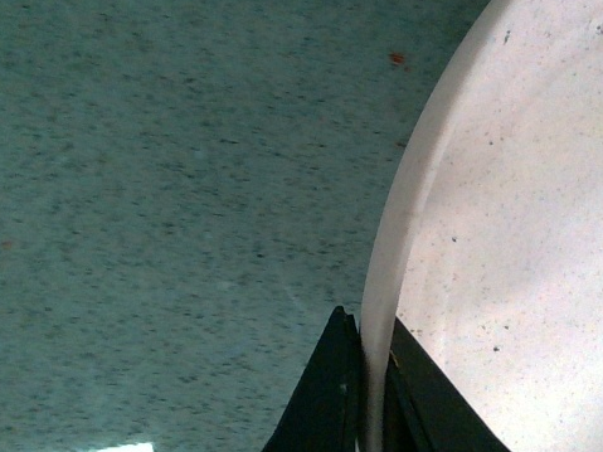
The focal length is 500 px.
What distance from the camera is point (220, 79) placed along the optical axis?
0.24 meters

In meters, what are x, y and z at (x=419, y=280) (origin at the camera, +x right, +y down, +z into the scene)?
(0.027, 0.012, 0.112)

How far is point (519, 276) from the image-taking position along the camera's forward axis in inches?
4.90

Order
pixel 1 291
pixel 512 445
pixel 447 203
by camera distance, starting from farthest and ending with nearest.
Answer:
pixel 1 291 → pixel 512 445 → pixel 447 203

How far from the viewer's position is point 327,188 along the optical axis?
0.25 m

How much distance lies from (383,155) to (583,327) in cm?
13.9

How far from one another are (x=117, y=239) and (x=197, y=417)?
96mm

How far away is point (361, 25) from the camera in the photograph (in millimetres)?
249

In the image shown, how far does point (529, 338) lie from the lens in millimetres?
130

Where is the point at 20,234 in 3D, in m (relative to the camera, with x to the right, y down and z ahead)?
(-0.131, 0.004, 0.236)

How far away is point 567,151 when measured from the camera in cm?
12.4

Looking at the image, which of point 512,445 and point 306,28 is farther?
point 306,28

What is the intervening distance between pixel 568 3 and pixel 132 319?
0.22 metres

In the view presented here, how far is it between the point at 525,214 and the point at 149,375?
19.6 cm

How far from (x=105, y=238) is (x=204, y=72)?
9.2 cm

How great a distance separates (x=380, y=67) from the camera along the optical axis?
251 mm

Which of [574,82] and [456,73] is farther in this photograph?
[574,82]

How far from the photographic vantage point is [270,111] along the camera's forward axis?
0.807 ft

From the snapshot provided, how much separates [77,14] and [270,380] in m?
0.20

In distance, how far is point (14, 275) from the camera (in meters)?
0.24

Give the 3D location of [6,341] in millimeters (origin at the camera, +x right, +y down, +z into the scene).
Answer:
(-139, 54, 238)

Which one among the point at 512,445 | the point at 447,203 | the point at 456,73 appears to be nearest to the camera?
the point at 456,73
